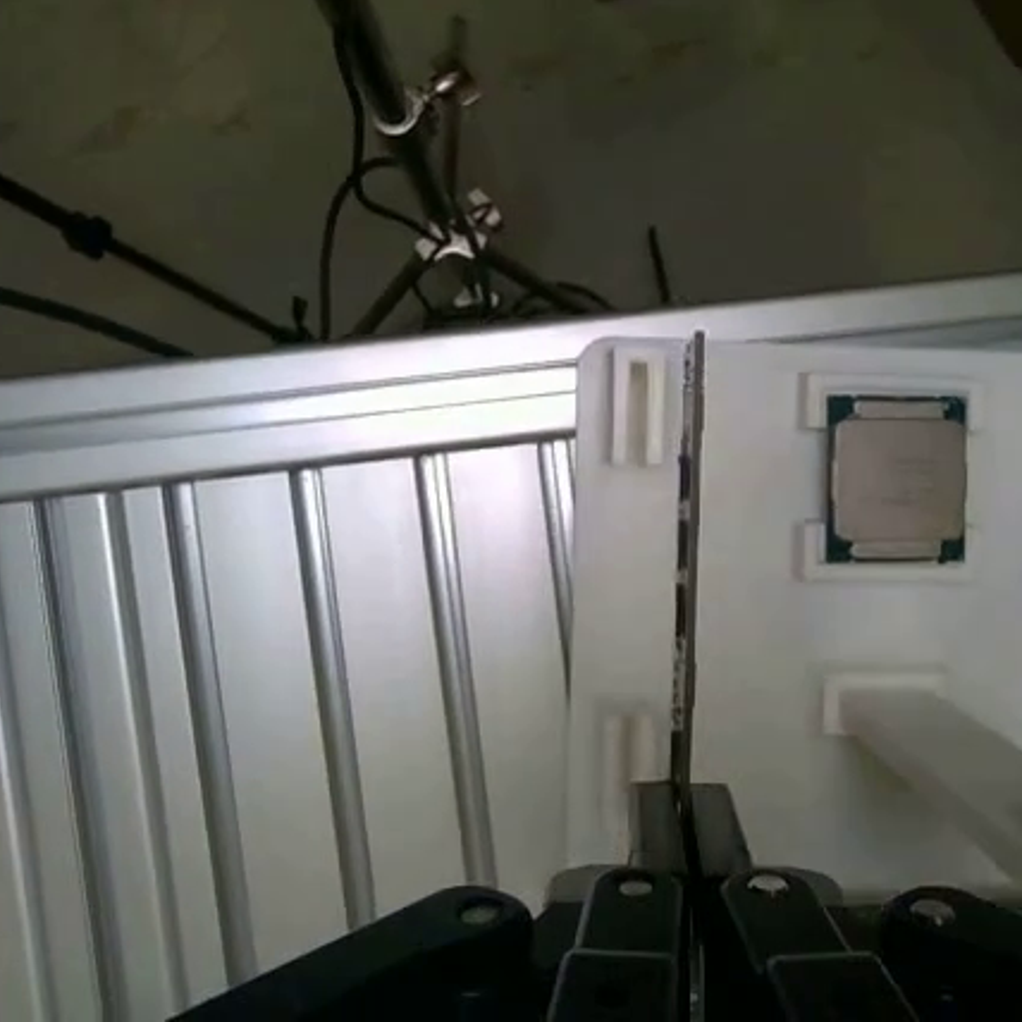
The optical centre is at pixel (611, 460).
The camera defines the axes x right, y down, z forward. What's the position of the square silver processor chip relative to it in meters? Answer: (0.088, 0.005, 0.288)
